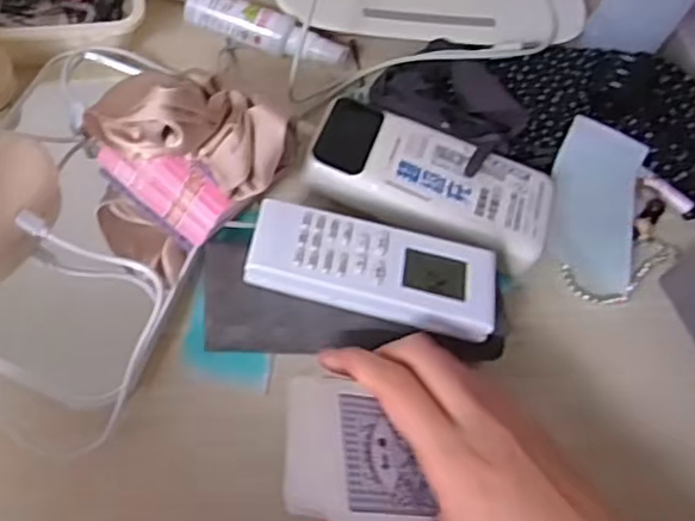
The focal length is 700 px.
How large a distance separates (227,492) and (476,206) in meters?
0.213

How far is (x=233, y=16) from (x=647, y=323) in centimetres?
32.2

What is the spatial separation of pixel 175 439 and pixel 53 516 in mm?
76

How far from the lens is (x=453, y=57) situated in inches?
19.90

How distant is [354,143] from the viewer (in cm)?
43.2

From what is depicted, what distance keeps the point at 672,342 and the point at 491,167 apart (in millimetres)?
144

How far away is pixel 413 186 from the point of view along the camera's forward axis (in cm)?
42.6

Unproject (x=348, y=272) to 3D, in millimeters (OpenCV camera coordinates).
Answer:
(-2, 4, 366)

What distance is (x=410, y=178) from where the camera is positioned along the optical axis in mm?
430

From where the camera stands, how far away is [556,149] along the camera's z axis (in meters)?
0.498

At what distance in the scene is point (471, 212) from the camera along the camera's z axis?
430 millimetres

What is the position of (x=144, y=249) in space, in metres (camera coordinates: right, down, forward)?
(-0.139, -0.007, 0.464)

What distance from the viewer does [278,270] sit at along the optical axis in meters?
0.361

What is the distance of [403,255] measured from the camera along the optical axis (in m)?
0.377

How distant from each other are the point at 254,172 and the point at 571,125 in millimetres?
237

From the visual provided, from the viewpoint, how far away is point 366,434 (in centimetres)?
32.3

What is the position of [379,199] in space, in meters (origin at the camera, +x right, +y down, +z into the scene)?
(0.016, -0.037, 0.426)
